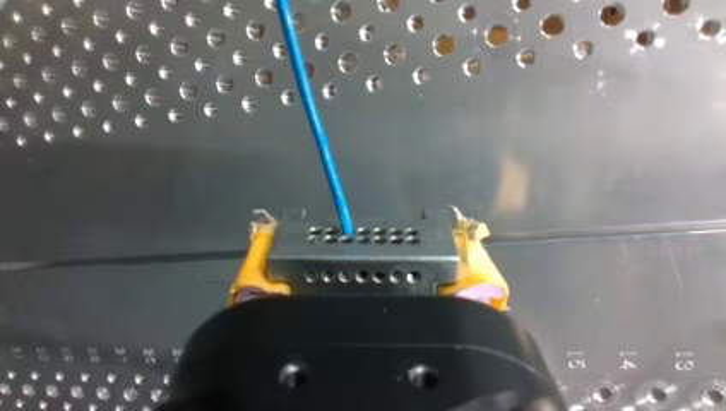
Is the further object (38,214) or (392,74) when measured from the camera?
(38,214)

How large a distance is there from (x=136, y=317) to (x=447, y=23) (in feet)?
0.723

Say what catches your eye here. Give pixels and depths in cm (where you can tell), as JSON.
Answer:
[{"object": "blue cable", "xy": [312, 112]}, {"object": "dark grey connector", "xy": [360, 240], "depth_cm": 12.3}]

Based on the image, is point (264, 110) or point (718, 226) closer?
point (718, 226)

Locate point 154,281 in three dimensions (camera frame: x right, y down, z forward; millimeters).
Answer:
(-109, 37, 273)

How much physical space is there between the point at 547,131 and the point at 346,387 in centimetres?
15.7

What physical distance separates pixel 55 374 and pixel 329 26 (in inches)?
10.40

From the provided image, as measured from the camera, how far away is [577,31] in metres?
0.188

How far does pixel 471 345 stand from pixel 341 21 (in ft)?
0.553

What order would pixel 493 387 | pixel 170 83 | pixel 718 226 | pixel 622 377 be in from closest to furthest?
pixel 493 387 → pixel 718 226 → pixel 622 377 → pixel 170 83

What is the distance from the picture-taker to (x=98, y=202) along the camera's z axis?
0.891ft

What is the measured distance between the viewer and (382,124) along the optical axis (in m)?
0.217

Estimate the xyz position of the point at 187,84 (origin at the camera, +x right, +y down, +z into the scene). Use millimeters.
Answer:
(-81, -60, 241)

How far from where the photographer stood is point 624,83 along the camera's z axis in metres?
0.187

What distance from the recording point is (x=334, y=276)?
119mm

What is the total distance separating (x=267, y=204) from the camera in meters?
0.242

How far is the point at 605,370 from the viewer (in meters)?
0.213

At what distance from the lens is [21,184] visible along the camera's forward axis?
28.5 centimetres
